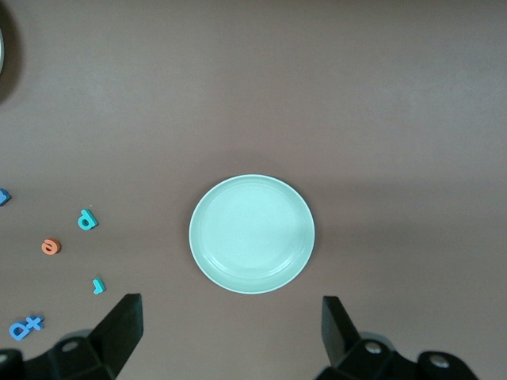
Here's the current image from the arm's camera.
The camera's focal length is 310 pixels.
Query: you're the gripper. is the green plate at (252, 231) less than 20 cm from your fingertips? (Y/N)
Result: N
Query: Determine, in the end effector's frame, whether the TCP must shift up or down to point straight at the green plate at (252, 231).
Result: down
